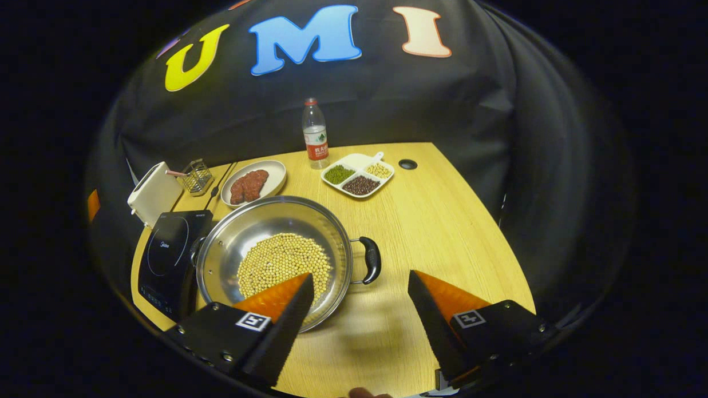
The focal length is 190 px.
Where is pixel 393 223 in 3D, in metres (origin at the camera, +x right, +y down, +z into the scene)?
(0.078, 0.055, 0.352)

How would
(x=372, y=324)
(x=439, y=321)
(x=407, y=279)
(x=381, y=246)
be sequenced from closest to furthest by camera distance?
1. (x=439, y=321)
2. (x=372, y=324)
3. (x=407, y=279)
4. (x=381, y=246)

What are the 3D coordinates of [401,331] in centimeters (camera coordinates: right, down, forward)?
(6.6, 21.3, 18.9)

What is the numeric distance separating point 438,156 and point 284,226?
50.6 centimetres

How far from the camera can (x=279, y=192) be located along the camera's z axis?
1.507ft

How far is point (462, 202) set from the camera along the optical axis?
14.77 inches

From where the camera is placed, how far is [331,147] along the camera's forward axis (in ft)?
2.07

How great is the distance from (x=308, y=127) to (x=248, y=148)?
32.0cm

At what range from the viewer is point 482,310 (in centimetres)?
6.0

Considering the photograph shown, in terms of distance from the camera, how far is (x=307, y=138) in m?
0.46

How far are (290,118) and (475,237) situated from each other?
647 millimetres

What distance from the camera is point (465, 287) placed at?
227mm

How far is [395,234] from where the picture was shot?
33.2 cm

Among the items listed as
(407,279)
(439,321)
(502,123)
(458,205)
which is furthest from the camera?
(502,123)

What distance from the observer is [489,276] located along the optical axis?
0.756 ft

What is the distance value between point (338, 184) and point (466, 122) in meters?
0.55

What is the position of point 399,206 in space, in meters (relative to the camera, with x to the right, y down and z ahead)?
(0.099, 0.017, 0.387)

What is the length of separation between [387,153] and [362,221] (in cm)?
31.4

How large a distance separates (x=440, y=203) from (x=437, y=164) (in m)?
0.19

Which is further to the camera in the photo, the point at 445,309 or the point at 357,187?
the point at 357,187

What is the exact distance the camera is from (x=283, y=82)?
1.427 feet

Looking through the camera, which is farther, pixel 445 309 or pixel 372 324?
pixel 372 324

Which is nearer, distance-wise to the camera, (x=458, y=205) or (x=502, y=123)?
(x=458, y=205)
